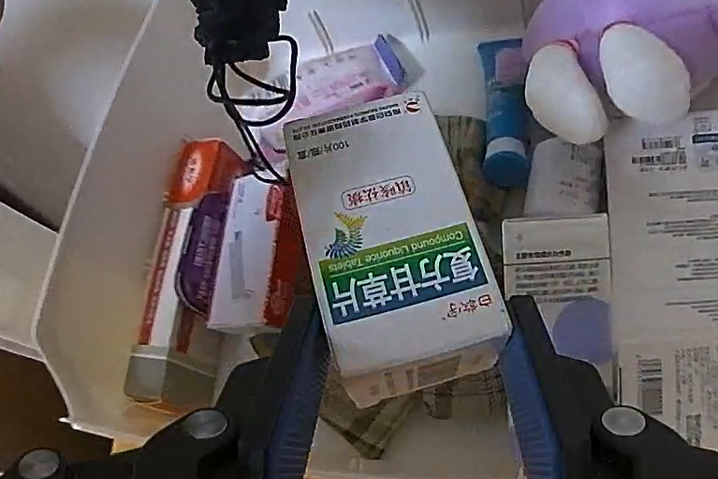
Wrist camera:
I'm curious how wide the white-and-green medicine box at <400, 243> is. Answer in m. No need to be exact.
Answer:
0.04 m
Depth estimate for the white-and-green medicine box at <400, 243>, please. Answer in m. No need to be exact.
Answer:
0.12 m
